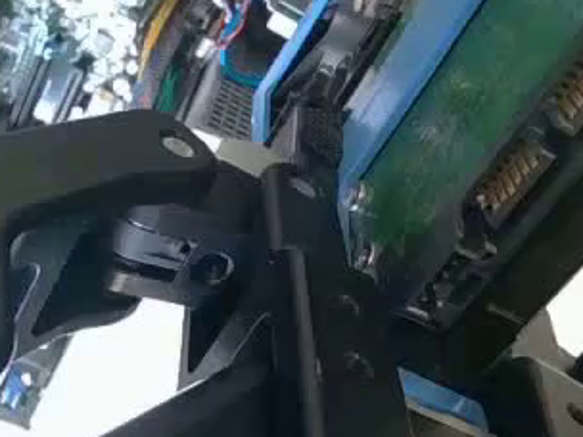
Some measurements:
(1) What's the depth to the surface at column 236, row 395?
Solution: 8.0 cm
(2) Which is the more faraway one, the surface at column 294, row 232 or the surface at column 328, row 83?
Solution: the surface at column 328, row 83
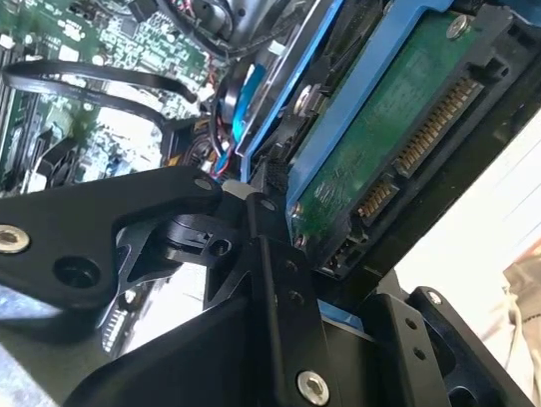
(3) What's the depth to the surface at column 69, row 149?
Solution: 34.4 cm
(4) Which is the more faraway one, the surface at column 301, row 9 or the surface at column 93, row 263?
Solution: the surface at column 301, row 9
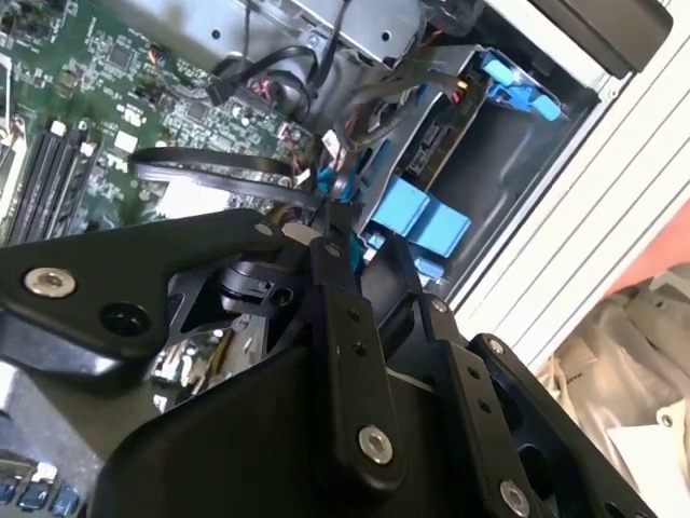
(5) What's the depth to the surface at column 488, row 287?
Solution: 45.4 cm
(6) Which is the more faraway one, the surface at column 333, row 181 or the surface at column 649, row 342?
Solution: the surface at column 649, row 342
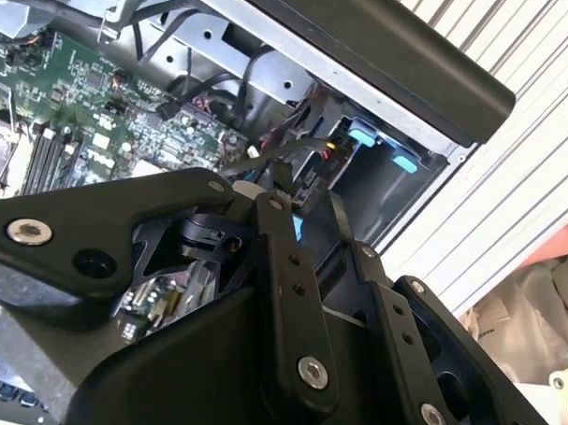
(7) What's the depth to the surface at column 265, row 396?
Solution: 6.3 cm
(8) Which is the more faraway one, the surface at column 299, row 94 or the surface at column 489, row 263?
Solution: the surface at column 489, row 263
